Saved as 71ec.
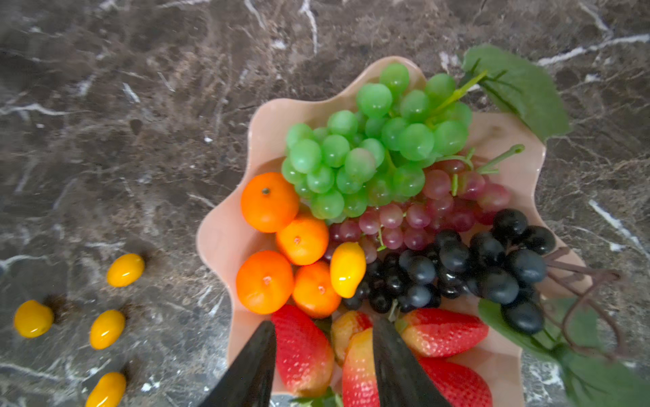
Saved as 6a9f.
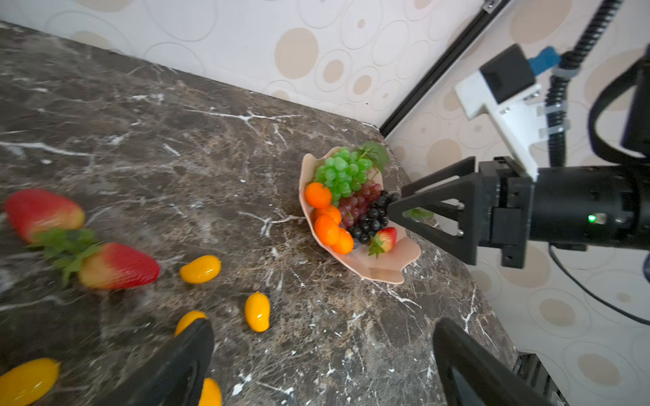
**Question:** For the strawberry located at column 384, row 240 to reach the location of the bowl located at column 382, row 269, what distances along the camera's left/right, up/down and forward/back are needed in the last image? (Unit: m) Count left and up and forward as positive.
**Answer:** (0.009, -0.042, -0.021)

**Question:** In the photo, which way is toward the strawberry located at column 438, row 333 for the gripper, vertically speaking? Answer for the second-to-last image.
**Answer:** down

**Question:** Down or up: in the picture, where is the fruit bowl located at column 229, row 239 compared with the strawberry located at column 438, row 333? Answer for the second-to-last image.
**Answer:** up

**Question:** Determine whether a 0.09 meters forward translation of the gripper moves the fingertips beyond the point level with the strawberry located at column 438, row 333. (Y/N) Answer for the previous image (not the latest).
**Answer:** Y.

